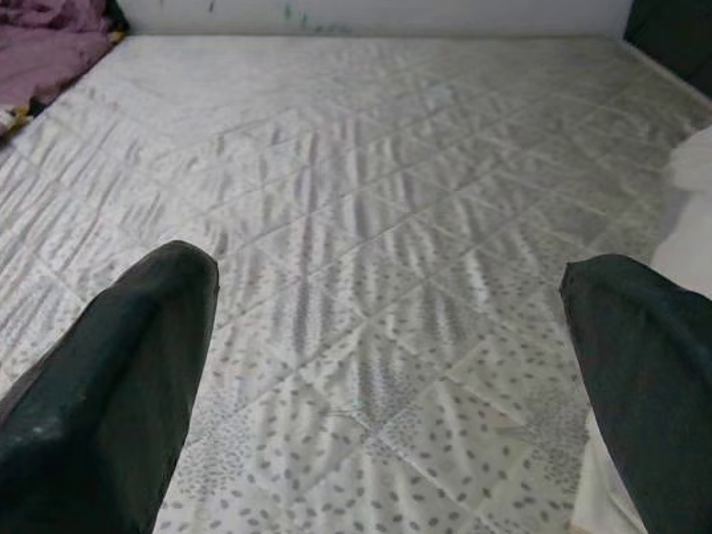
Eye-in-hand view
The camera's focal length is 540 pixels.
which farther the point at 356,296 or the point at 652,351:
The point at 356,296
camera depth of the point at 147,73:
42.6 inches
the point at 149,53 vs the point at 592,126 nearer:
The point at 592,126
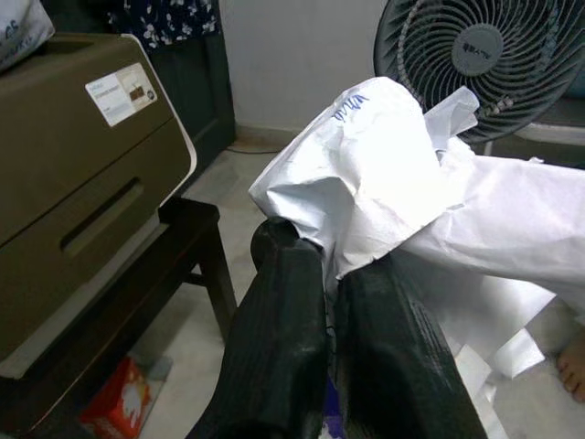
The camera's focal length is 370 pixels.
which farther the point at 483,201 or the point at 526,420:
The point at 526,420
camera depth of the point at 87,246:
15.4 inches
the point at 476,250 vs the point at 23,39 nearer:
The point at 476,250
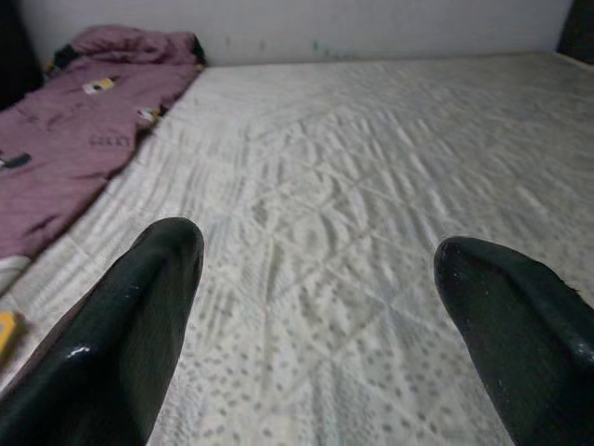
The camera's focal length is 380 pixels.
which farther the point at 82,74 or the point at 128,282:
The point at 82,74
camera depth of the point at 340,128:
32.5 inches
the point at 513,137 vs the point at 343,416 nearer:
The point at 343,416
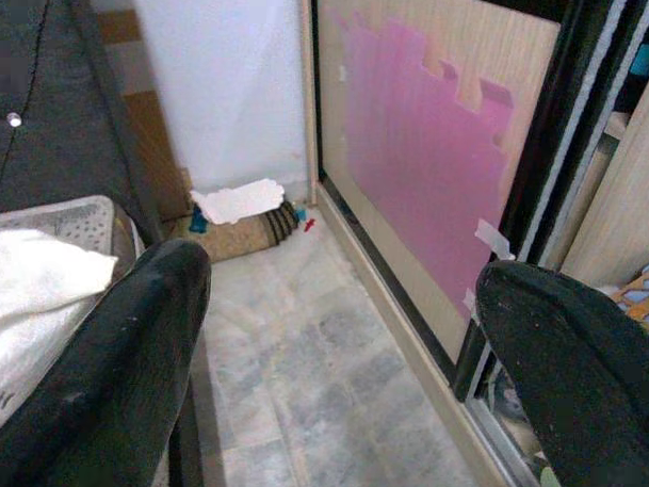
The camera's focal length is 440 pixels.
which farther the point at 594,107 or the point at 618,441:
The point at 594,107
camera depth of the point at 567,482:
2.9 inches
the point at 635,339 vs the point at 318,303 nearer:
The point at 635,339
